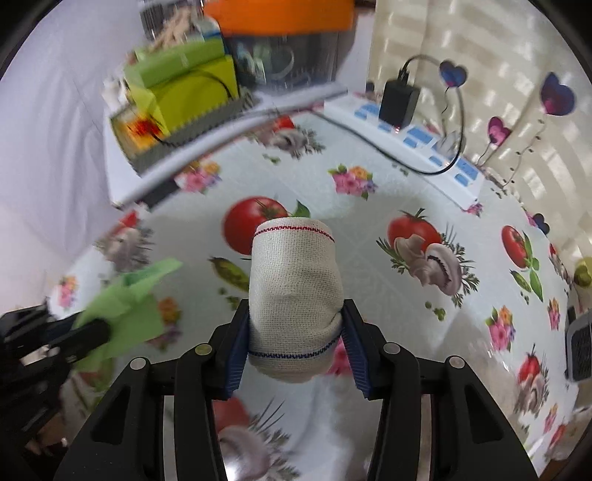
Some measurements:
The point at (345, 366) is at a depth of 6.2 in.
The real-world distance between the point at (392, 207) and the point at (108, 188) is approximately 16.4 in.
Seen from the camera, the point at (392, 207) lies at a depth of 9.0 in.
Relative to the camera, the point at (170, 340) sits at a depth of 6.6 in.
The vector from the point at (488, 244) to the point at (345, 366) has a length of 9.0 in.
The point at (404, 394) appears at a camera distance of 2.0 in.
